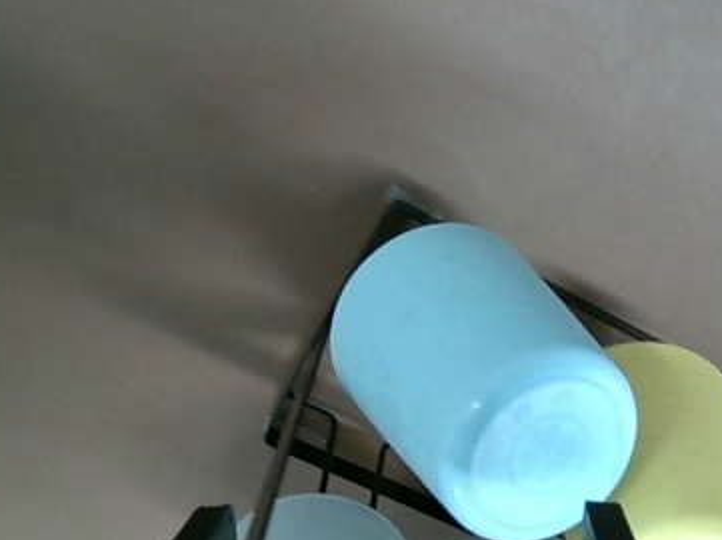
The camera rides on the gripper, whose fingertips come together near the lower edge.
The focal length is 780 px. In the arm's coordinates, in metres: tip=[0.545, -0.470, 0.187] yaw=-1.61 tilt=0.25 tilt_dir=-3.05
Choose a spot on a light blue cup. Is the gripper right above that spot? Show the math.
Light blue cup: at (483, 381)
Spot straight below the gripper: (415, 420)
Offset right in the image ≈ 0.017 m
Offset up in the image ≈ 0.014 m
Image right, in the arm's axes = (cos(yaw), sin(yaw)) = (cos(-1.61), sin(-1.61)) = (-0.039, -0.999)
Image up, in the arm's axes = (-sin(yaw), cos(yaw)) = (0.999, -0.039)
Move = offset right × image right + offset up × image up = 0.017 × (-0.039, -0.999) + 0.014 × (0.999, -0.039) = (0.013, -0.018) m
New position = tip + move = (0.545, -0.470) + (0.013, -0.018) = (0.558, -0.488) m
Length of the move = √(0.013² + (-0.018)²) = 0.022 m
Lined up (within 0.02 m)? 0.022 ≥ 0.02, so no
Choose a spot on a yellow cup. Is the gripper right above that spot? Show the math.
Yellow cup: at (691, 493)
Spot straight below the gripper: (415, 420)
Offset right in the image ≈ 0.077 m
Offset up in the image ≈ -0.028 m
Image right, in the arm's axes = (cos(yaw), sin(yaw)) = (cos(-1.61), sin(-1.61)) = (-0.039, -0.999)
Image up, in the arm's axes = (-sin(yaw), cos(yaw)) = (0.999, -0.039)
Move = offset right × image right + offset up × image up = 0.077 × (-0.039, -0.999) + (-0.028) × (0.999, -0.039) = (-0.031, -0.076) m
New position = tip + move = (0.545, -0.470) + (-0.031, -0.076) = (0.514, -0.546) m
Length of the move = √((-0.031)² + (-0.076)²) = 0.082 m
Lined up (within 0.02 m)? 0.082 ≥ 0.02, so no
